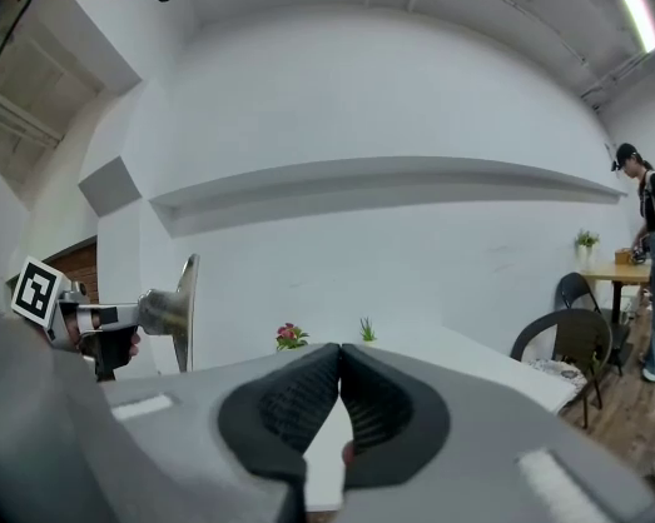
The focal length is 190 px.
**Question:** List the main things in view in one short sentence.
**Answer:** In view are a dark gripper, a white table, potted plants, chairs, a wooden table, a person in a cap and a device with a black-and-white square marker.

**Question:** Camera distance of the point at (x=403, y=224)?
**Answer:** 0.780 metres

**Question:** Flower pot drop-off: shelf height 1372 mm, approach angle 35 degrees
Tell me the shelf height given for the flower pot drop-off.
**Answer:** The shelf height given is 1372 mm.

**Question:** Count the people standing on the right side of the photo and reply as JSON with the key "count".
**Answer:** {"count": 1}

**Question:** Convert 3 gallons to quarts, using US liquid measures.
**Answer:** 3 US gallons is equal to 12 US quarts.

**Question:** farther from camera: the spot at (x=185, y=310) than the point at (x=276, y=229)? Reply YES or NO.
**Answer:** NO

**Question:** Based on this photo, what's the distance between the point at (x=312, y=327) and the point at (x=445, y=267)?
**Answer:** 0.647 metres

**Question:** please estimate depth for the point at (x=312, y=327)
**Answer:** 0.774 metres

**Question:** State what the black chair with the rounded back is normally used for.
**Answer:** It is normally used for sitting on.

